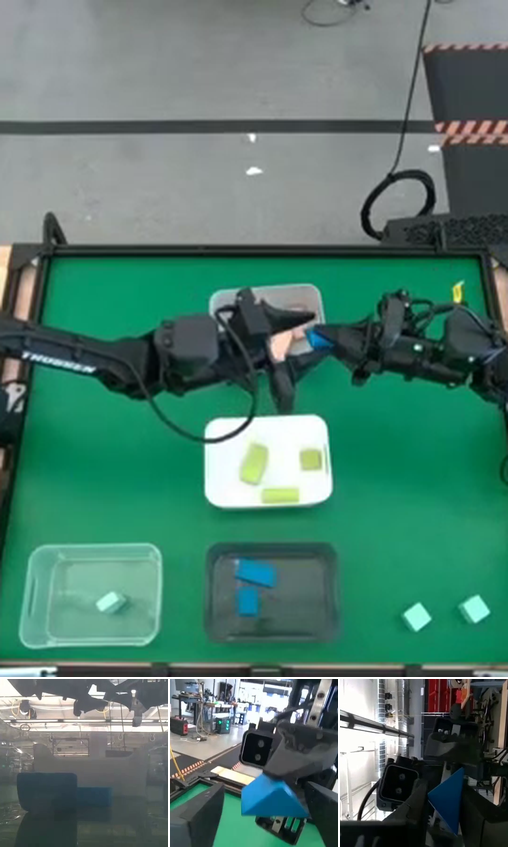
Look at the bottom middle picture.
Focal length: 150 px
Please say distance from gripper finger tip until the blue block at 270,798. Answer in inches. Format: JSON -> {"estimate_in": 1.0}
